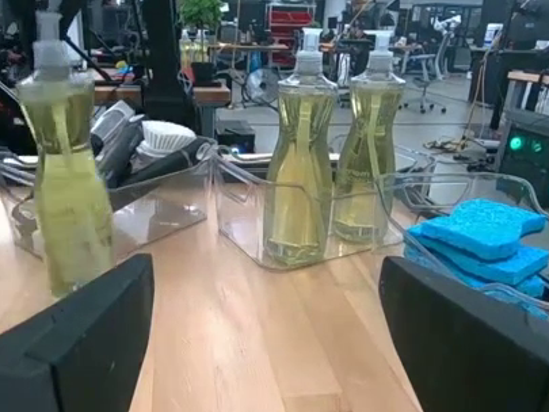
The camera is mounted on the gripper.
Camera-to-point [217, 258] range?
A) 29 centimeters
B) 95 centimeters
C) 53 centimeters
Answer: C
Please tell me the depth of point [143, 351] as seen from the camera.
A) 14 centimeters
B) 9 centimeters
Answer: B
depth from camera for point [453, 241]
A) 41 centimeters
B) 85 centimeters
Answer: A
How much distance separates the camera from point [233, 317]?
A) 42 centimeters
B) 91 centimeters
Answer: A
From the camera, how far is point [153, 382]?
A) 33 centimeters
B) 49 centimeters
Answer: A
